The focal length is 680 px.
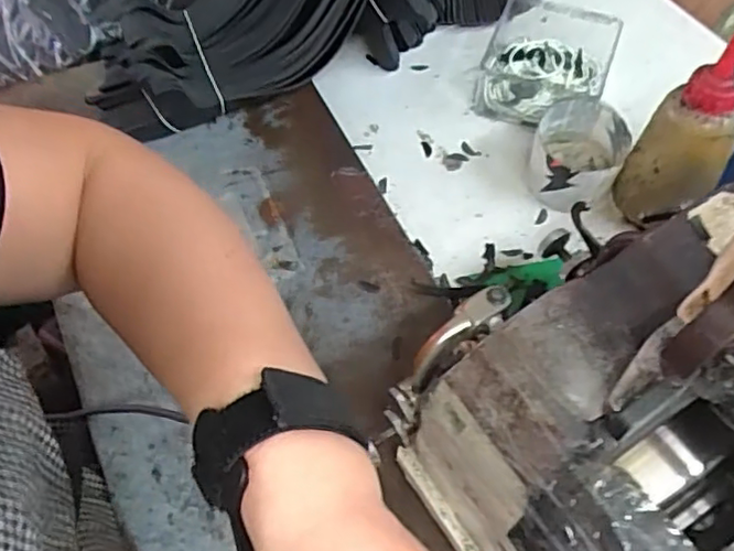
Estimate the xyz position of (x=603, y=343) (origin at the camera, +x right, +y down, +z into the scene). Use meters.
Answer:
(0.109, 0.031, 0.315)

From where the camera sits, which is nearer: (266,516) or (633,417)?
(266,516)

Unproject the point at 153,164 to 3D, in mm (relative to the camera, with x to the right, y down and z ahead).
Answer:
(-99, -51, 316)

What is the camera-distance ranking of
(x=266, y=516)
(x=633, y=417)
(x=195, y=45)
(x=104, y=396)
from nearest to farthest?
1. (x=266, y=516)
2. (x=633, y=417)
3. (x=104, y=396)
4. (x=195, y=45)

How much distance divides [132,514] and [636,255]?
32.5 cm

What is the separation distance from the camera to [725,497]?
30.3 centimetres

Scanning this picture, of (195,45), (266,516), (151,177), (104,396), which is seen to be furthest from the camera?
(195,45)

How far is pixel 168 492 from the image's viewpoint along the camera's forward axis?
0.419 m

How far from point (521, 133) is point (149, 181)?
345 millimetres

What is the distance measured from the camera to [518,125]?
22.19 inches

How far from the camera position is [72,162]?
0.301 metres

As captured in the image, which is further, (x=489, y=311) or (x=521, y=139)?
(x=521, y=139)

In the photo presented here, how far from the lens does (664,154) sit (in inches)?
18.37

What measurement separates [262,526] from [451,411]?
144 mm

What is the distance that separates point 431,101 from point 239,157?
0.556ft

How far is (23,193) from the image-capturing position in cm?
27.9

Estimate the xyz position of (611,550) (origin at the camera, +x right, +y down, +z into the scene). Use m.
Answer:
(0.101, 0.113, 0.281)

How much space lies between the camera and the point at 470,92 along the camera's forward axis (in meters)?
0.584

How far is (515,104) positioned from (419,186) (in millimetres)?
111

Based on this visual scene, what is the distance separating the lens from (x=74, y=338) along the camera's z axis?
18.51 inches

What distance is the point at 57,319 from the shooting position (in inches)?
18.74

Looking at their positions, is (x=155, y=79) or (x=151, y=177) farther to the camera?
(x=155, y=79)

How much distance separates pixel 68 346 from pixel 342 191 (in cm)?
22.6
